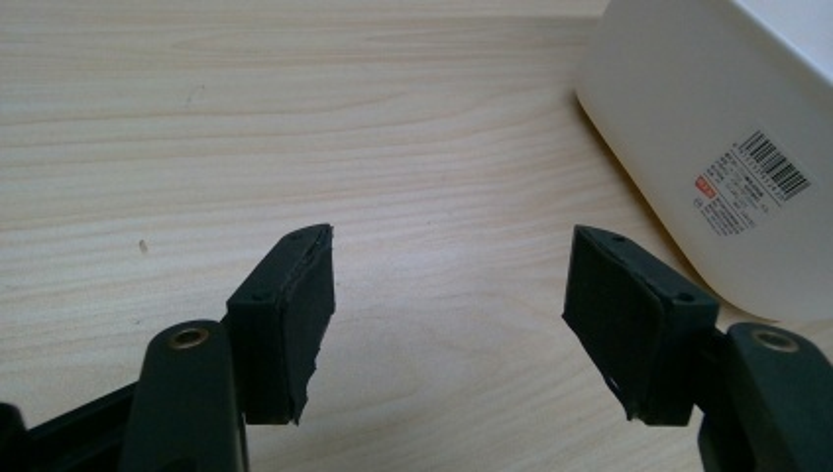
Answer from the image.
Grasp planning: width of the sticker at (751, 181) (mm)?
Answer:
34 mm or so.
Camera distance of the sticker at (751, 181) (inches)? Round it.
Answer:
I'd say 6 in.
